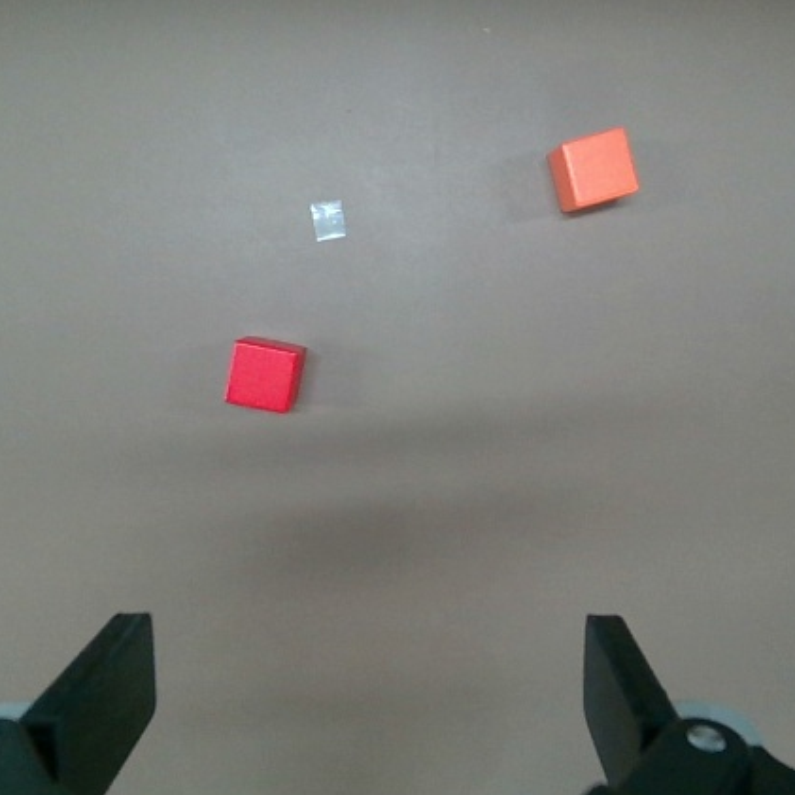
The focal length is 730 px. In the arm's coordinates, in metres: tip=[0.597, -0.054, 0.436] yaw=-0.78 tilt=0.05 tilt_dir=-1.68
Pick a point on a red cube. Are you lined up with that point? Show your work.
Red cube: at (265, 374)
Where the gripper would land: (390, 364)
Gap right in the image ≈ -0.094 m
Gap up in the image ≈ 0.001 m
Image right, in the arm's axes = (cos(yaw), sin(yaw)) = (cos(-0.78), sin(-0.78)) = (0.711, -0.703)
Image up, in the arm's axes = (-sin(yaw), cos(yaw)) = (0.703, 0.711)
Move = gap right × image right + gap up × image up = -0.094 × (0.711, -0.703) + 0.001 × (0.703, 0.711) = (-0.066, 0.067) m
Goal = tip + move = (0.597, -0.054) + (-0.066, 0.067) = (0.531, 0.013) m
Distance to move = √((-0.066)² + 0.067²) = 0.094 m
Lined up (within 0.02 m)? 0.094 ≥ 0.02, so no
